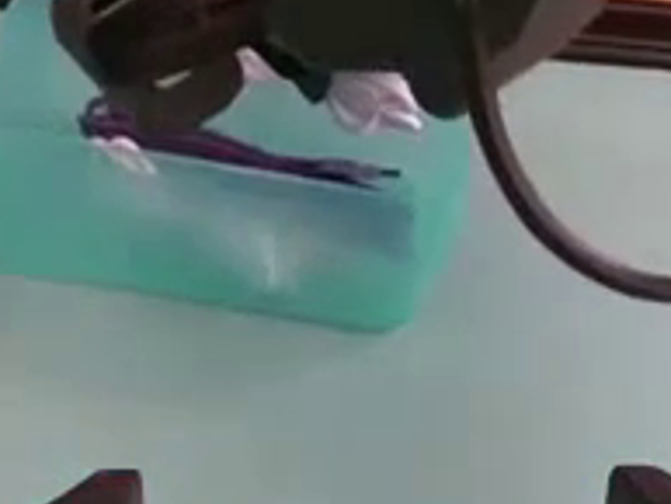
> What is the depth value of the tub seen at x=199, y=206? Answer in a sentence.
Seen from the camera, the tub seen at x=199, y=206 lies at a depth of 0.381 meters.
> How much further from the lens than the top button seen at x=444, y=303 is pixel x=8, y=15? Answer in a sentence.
This photo doesn't show any top button.
